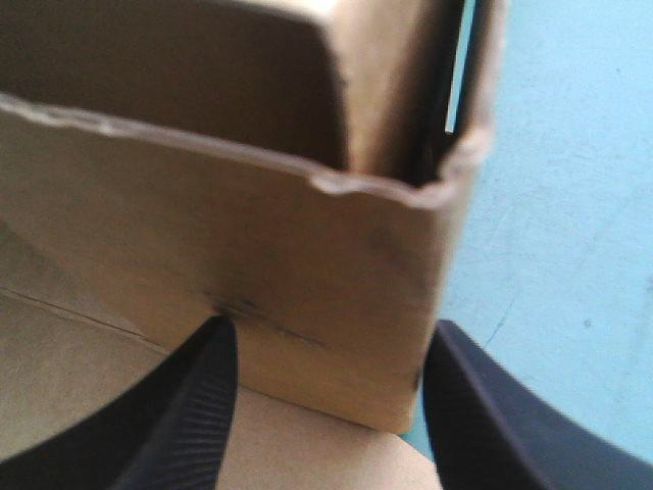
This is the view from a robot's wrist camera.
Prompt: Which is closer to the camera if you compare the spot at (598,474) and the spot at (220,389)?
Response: The spot at (598,474)

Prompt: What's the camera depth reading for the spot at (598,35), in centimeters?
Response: Roughly 32.7 cm

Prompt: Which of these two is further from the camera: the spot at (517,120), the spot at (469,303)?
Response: The spot at (517,120)

